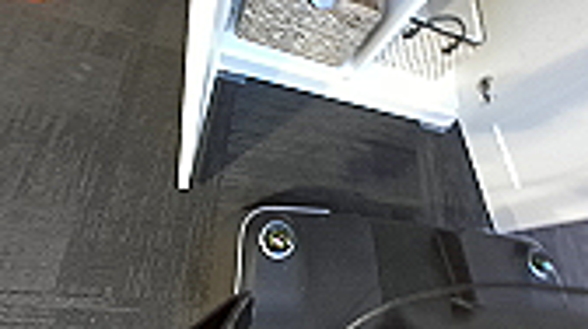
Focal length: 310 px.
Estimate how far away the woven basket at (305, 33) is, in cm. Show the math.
Real span ≈ 32.4 cm
Endpoints: (239, 33), (369, 33)
Span in the image = 369 - 239 = 130 px
Distance from the camera = focal length × real span / span in the image = 310 × 32.4 / 130 = 77.3 cm
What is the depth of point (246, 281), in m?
0.431
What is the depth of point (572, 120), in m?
0.740
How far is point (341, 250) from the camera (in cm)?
50.4
